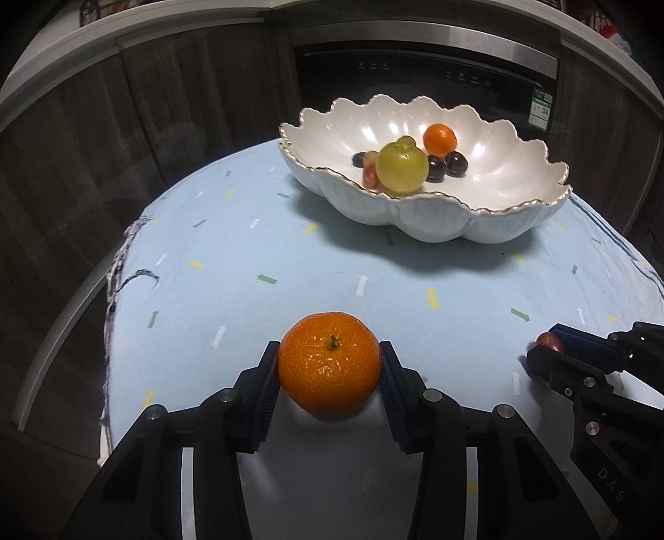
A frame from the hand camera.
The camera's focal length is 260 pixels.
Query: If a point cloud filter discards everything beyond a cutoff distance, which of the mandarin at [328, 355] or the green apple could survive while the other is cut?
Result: the mandarin
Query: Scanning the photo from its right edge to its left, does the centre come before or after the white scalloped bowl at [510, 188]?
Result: after
